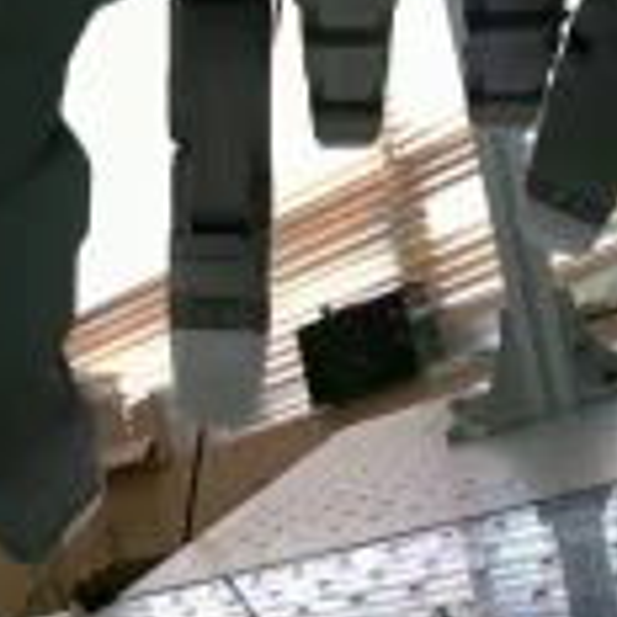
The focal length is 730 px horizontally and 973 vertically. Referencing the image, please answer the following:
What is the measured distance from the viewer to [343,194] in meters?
2.88

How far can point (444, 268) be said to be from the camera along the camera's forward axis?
2.70 metres

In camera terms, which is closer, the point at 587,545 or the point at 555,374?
the point at 587,545

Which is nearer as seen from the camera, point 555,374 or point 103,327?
point 555,374

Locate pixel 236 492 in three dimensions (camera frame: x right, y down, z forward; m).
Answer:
(-0.293, 0.566, 2.943)

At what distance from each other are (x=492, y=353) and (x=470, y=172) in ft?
1.63

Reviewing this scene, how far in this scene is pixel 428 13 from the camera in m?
2.71

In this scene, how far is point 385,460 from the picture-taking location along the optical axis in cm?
54.7

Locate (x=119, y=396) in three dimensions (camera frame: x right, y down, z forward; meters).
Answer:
(-0.900, 0.317, 3.443)

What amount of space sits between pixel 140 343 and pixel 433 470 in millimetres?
3108

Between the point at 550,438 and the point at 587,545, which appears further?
the point at 550,438

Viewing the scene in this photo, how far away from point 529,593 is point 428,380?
2.43 m

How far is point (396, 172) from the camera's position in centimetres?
277.9

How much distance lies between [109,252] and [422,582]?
3.41 m

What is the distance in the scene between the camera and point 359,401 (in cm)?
273.0

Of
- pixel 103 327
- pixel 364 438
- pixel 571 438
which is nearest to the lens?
pixel 571 438

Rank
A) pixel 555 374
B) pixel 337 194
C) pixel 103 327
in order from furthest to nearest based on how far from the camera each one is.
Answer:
pixel 103 327
pixel 337 194
pixel 555 374

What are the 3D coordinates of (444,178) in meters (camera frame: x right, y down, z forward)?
(0.491, -0.352, 2.697)

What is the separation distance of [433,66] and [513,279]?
2321 millimetres

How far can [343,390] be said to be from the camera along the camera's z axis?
2.69 m

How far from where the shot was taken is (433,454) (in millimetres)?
505

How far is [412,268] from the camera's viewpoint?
9.036ft

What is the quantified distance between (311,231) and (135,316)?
3.279 ft
